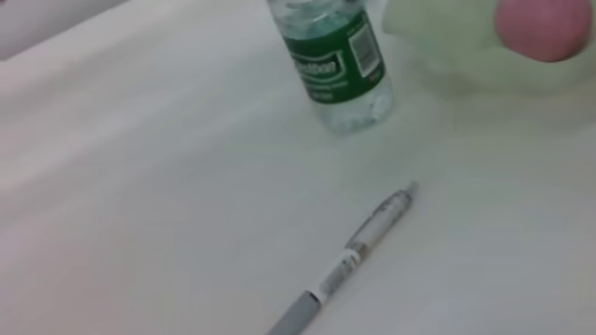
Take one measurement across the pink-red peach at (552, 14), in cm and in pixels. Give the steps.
Actual span ≈ 6.4 cm
Edges: (495, 14), (593, 14)
Span in pixels = 593 - 495 = 98 px
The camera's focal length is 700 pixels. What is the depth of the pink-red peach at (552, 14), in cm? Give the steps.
Depth = focal length × actual span / span in pixels = 700 × 6.4 / 98 = 45.7 cm
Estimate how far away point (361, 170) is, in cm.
45.5
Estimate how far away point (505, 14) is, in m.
0.47
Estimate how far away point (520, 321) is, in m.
0.33
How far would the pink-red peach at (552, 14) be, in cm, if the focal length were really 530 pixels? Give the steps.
Depth = focal length × actual span / span in pixels = 530 × 6.4 / 98 = 34.6 cm
